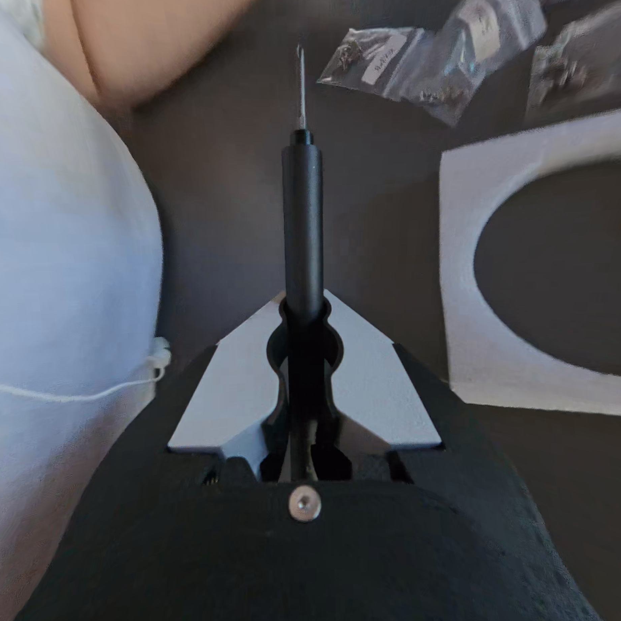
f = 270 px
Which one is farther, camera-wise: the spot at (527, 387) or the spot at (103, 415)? the spot at (103, 415)
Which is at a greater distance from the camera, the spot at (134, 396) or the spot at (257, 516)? the spot at (134, 396)
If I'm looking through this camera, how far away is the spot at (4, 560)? 11.0 cm
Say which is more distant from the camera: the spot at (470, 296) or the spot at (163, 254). the spot at (163, 254)
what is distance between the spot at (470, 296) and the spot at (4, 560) 22.5 cm
